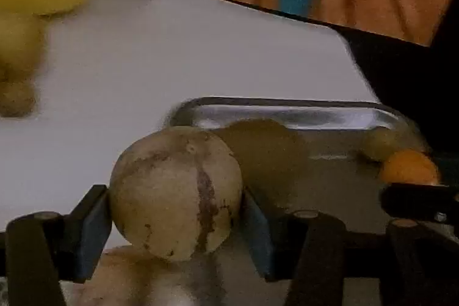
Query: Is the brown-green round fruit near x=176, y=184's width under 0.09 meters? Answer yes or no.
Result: yes
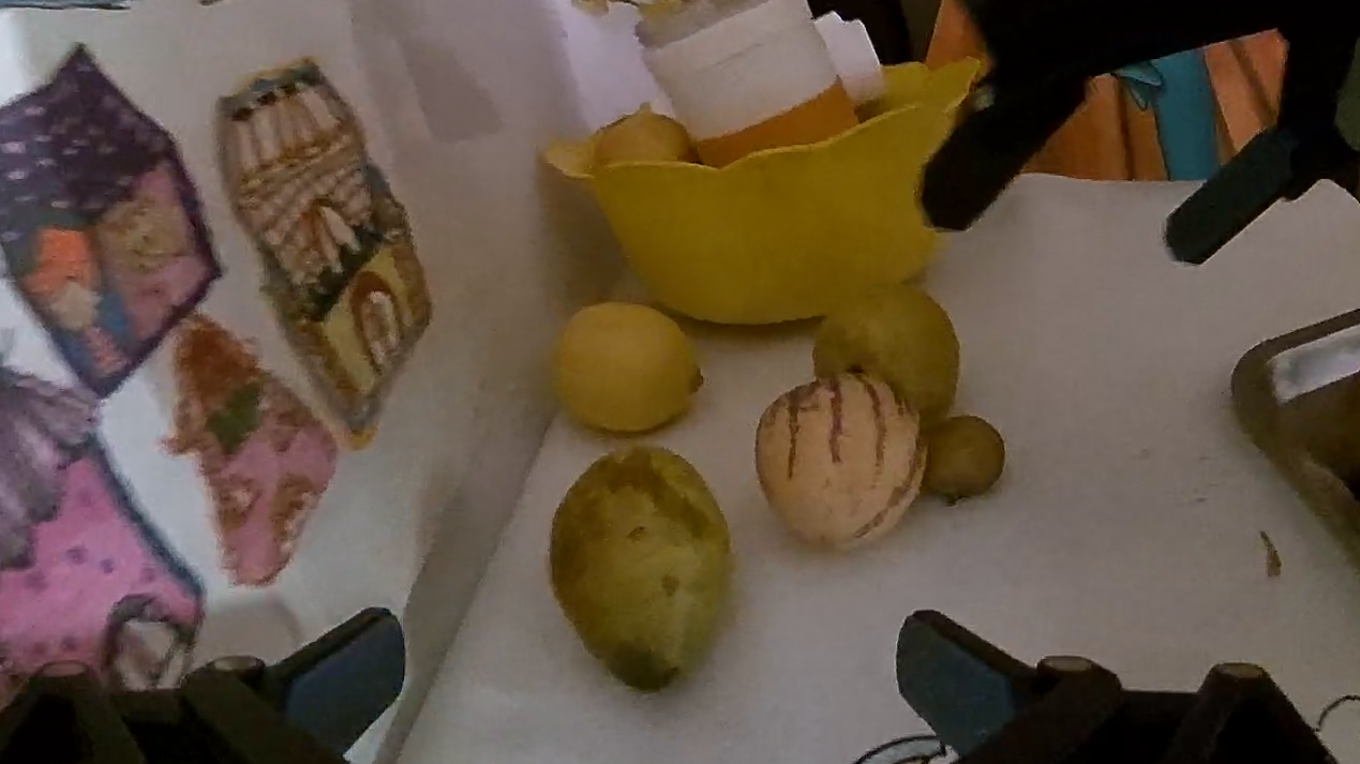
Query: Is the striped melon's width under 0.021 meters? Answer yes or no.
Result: no
